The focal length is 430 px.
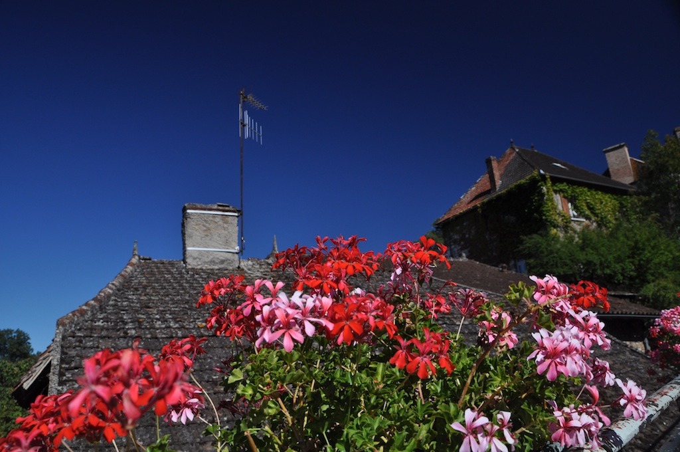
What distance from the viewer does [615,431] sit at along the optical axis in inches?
52.7

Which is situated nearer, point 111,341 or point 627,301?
point 111,341

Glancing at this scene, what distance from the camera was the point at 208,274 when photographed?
8.59 meters

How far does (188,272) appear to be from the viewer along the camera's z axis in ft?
27.9

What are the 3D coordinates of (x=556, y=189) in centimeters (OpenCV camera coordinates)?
(1184, -201, 2348)

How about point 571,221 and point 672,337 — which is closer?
point 672,337

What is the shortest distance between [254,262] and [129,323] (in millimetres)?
3654

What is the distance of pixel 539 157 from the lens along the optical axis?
27.3m

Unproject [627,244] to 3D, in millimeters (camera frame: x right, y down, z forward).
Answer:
(13774, 906, 20578)

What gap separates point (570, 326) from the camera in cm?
157

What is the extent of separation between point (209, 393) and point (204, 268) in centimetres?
411

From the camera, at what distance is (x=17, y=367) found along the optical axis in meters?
32.0

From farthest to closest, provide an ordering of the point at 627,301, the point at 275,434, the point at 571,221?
the point at 571,221, the point at 627,301, the point at 275,434

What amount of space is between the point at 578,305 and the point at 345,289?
947 mm

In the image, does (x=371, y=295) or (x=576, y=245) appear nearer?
(x=371, y=295)

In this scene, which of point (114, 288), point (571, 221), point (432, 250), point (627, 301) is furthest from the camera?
point (571, 221)

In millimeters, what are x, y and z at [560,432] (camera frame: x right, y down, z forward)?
(728, 680, 1419)

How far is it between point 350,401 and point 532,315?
2.91 ft

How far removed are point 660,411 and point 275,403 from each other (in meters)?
1.37

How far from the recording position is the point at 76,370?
5.12 m

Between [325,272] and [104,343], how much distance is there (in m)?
5.23

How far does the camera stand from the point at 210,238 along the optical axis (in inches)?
355

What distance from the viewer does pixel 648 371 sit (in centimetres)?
859
